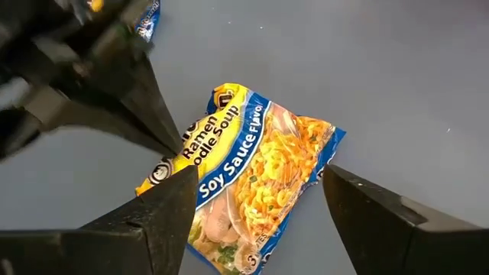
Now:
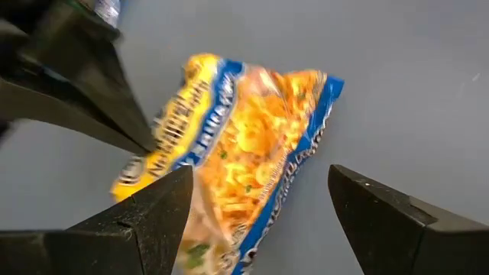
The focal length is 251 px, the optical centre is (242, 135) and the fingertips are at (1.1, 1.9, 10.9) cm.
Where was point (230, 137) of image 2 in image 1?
[257, 164]
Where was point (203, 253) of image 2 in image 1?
[232, 253]
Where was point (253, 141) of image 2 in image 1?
[277, 171]
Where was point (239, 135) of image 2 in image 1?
[266, 164]
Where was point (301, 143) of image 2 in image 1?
[311, 177]
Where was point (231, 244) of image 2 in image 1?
[255, 247]
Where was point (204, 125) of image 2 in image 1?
[233, 149]
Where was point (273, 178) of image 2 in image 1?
[289, 202]
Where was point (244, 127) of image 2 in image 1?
[271, 159]
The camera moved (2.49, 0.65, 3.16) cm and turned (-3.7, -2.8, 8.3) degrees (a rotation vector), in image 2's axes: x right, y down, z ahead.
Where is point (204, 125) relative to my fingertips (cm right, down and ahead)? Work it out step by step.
Match in image 1: (233, 149)
Lens distortion: small
With the camera's turn undone = (233, 149) rotated by (3.7, 2.8, -8.3) degrees = (246, 133)
Shift in x = 246 − 204 = 42 px
Pixels from centre = 246 − 242 = 4 px
Depth = (focal length × move right − pixels from centre × move ahead) ÷ shift = (251 × 2.49 − 4 × 3.16) ÷ 42 = (624.99 − 12.64) ÷ 42 = 612.35 ÷ 42 = 14.6 cm
Right of the camera = (x − centre x) × depth ÷ focal length = (204 − 242) × 14.6 ÷ 251 = -2.2 cm
Down from the camera = (y − centre y) × depth ÷ focal length = (125 − 135) × 14.6 ÷ 251 = -0.6 cm
From the fingertips = (right, down, depth) − fingertips = (-2.2, -0.6, 14.6) − (1.1, 1.9, 10.9) = (-3.3, -2.5, 3.7) cm
Between the fingers? no
